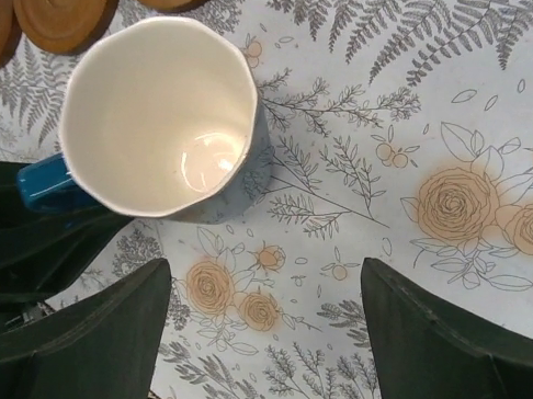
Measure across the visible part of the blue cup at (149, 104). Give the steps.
Physical span ≈ 8.1 cm
Endpoints: (142, 216), (155, 17)
Apparent span = √((155 - 142)² + (216 - 17)²) = 199 px
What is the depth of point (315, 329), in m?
0.274
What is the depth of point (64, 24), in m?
0.330
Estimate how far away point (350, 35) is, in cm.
24.5
